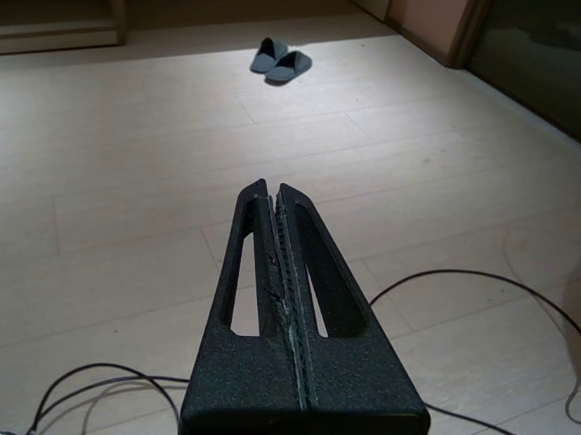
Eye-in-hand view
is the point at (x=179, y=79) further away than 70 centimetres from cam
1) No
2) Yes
2
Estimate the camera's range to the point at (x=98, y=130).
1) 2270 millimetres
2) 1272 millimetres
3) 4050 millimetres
2
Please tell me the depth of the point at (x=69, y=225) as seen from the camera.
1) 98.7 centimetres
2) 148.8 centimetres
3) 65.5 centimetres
1
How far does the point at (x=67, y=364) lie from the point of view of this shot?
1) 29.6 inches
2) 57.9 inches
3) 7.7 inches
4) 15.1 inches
1
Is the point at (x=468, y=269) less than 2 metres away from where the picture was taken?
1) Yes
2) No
1
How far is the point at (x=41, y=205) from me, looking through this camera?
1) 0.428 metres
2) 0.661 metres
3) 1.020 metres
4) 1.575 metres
3
